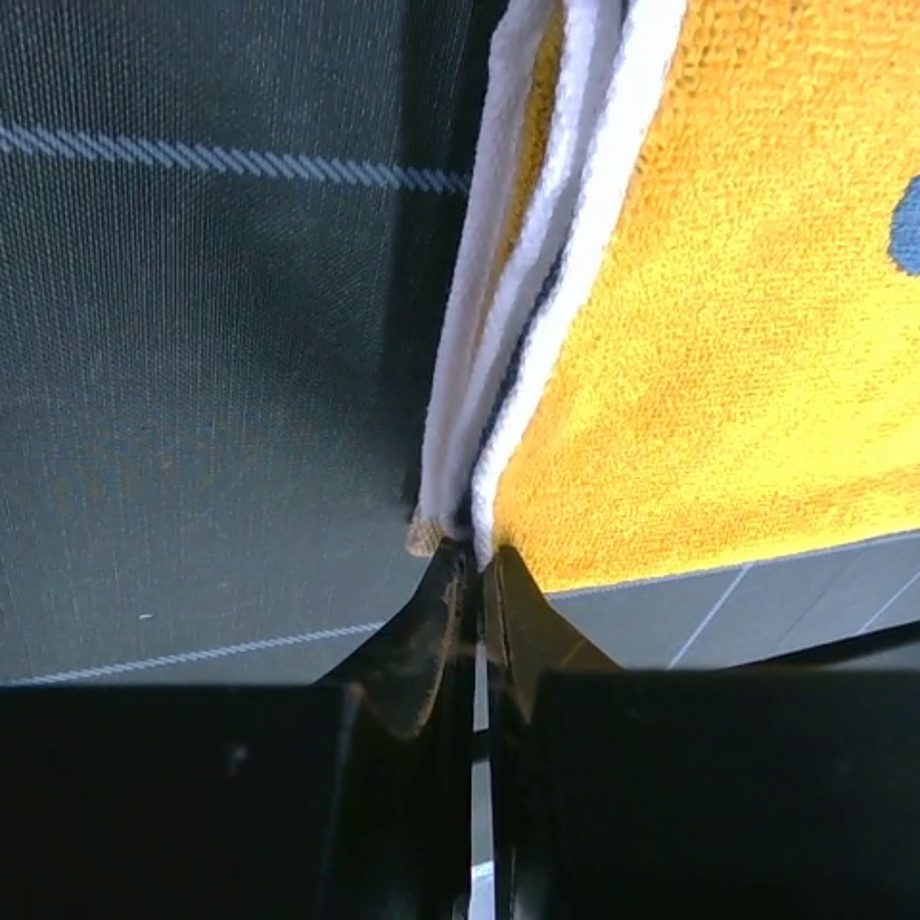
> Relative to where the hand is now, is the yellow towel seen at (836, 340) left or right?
right
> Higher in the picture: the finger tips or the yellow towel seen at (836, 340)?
the yellow towel seen at (836, 340)
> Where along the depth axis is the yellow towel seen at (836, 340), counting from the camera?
14.9 cm
